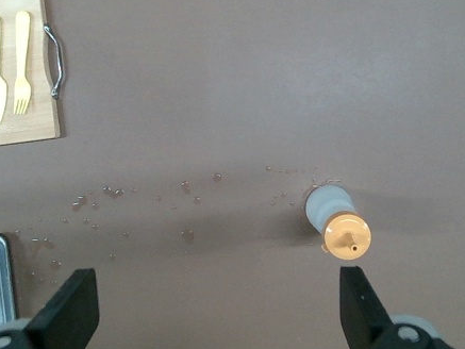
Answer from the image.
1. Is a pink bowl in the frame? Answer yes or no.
No.
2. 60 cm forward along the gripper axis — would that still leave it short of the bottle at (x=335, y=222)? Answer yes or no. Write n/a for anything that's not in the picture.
No.
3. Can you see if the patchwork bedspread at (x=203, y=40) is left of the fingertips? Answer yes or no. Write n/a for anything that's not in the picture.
n/a
